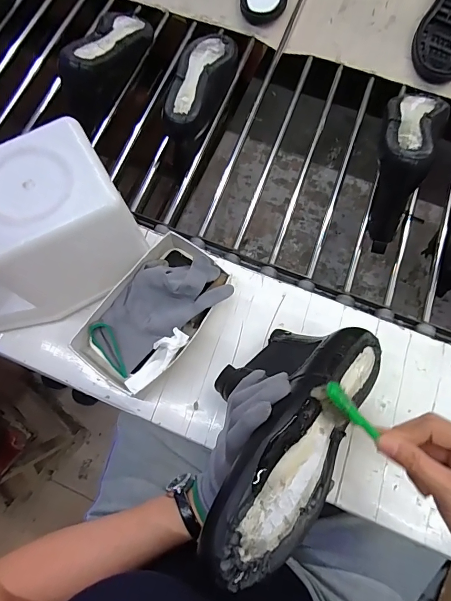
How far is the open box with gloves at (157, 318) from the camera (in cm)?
45.8
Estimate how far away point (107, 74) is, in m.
0.573
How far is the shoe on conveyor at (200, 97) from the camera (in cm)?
61.3
